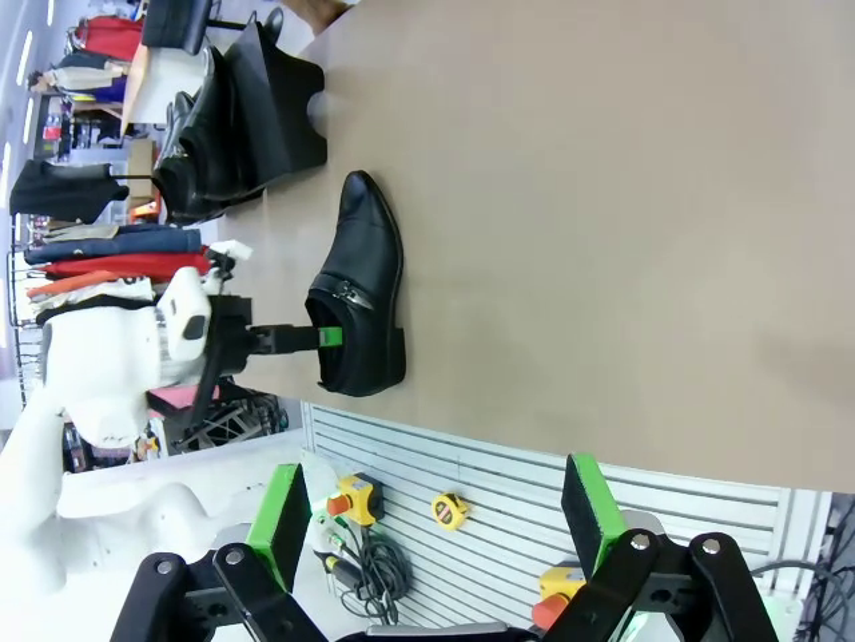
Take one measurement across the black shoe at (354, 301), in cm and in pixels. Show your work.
Physical size ≈ 27.4 cm
Edge pixels: (352, 173), (357, 395)
Size in pixels = sqrt((357 - 352)^2 + (395 - 173)^2) = 222 px
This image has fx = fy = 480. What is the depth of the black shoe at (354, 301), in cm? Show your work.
Distance from the camera = focal length * physical size / size in pixels = 480 * 27.4 / 222 = 59.2 cm
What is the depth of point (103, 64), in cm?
308.8
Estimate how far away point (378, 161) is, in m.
0.587
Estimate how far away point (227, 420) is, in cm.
346.1
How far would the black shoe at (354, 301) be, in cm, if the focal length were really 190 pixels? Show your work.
Distance from the camera = focal length * physical size / size in pixels = 190 * 27.4 / 222 = 23.5 cm
